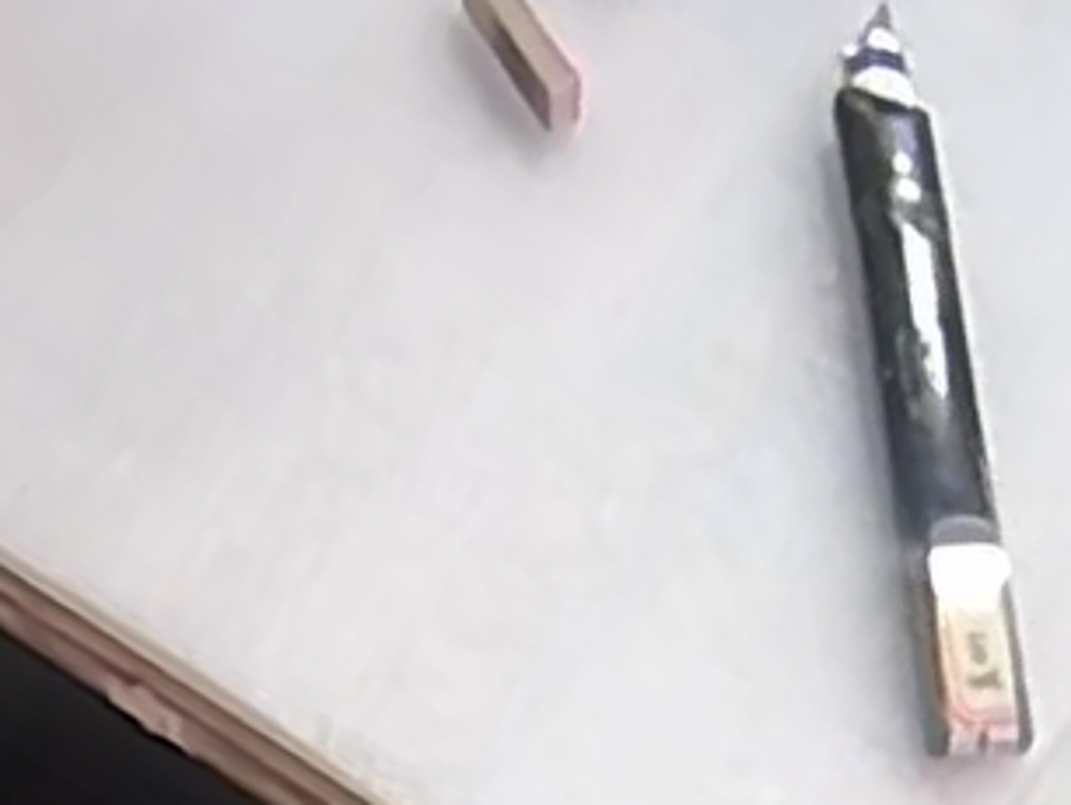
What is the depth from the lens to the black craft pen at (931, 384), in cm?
32.2
